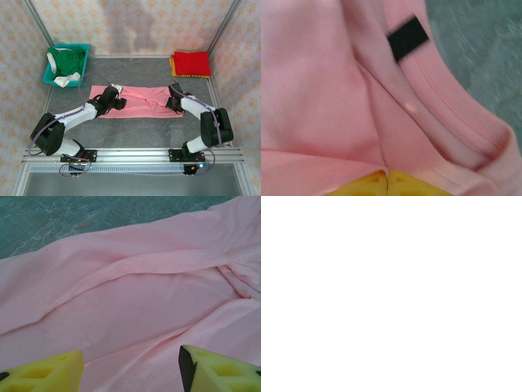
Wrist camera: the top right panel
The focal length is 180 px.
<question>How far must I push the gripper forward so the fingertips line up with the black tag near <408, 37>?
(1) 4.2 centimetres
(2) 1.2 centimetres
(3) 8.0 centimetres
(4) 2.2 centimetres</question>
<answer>1</answer>
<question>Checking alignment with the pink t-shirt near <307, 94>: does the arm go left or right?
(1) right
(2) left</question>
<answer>2</answer>
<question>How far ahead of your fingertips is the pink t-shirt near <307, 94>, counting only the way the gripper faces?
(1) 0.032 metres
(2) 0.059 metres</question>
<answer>1</answer>
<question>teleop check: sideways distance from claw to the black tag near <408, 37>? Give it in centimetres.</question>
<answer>right by 1.1 centimetres</answer>
